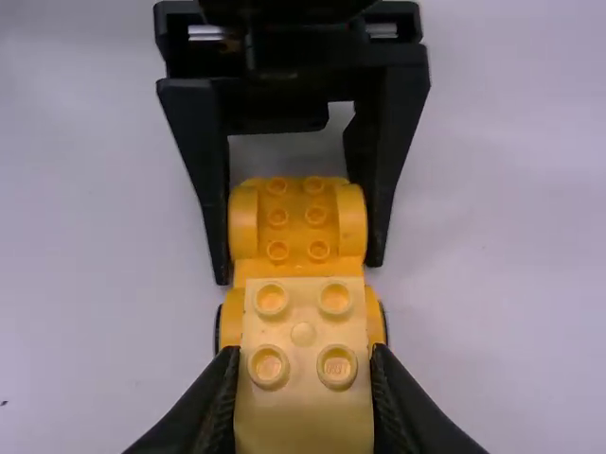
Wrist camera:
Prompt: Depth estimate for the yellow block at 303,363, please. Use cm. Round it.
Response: 9

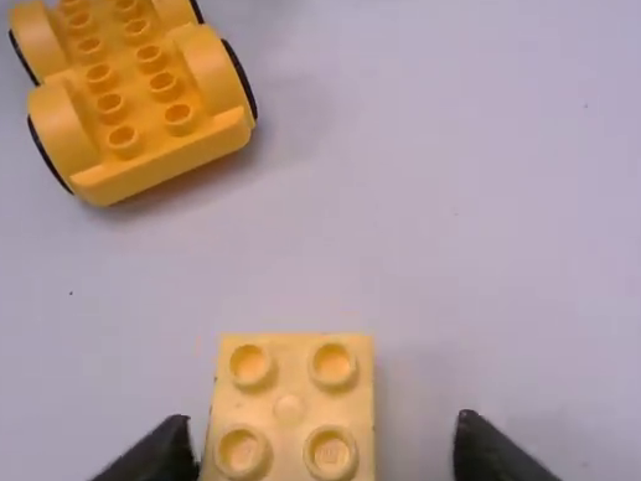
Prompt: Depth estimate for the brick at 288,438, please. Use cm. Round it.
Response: 8

